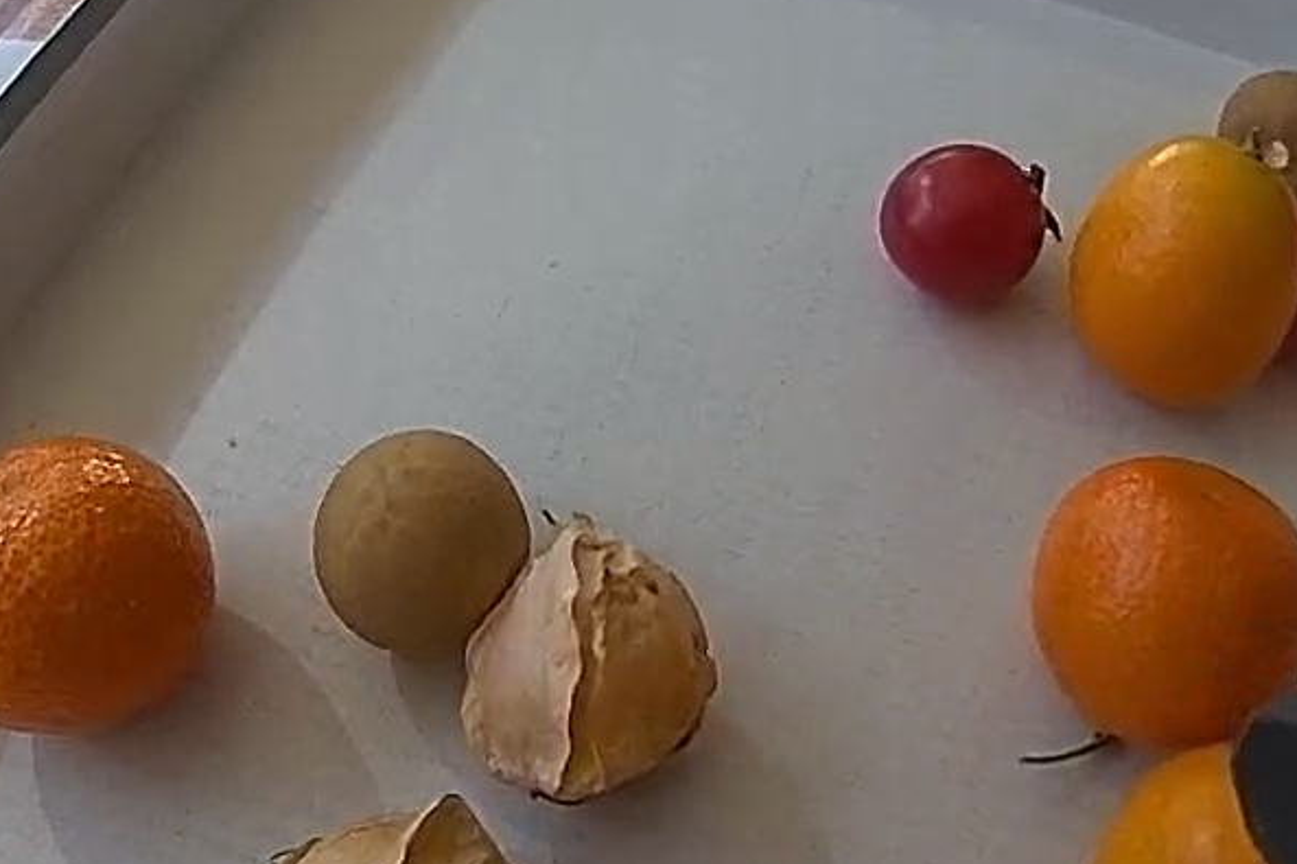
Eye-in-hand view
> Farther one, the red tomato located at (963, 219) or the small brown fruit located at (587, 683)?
red tomato
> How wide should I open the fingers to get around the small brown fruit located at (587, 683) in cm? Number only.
2.5
